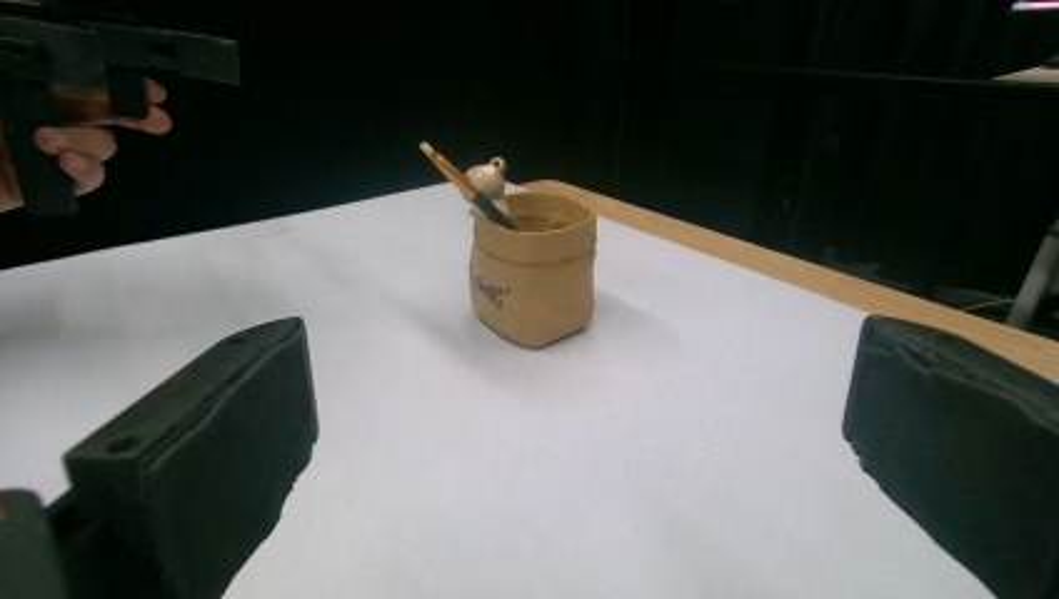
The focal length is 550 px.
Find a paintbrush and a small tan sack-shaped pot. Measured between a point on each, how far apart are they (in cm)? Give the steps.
Paintbrush: at (473, 193), depth: about 31.8 cm
Small tan sack-shaped pot: at (530, 263), depth: about 30.8 cm
Offset in the image plane: about 5.3 cm
Depth offset = 31.8 - 30.8 = 1.0 cm
Straight-line distance = sqrt(offset in the image plane^2 + depth offset^2) = sqrt(5.3^2 + 1.0^2) = 5.4 cm
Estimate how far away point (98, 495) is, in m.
0.053
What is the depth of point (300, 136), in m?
0.962
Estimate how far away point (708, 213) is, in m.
1.565
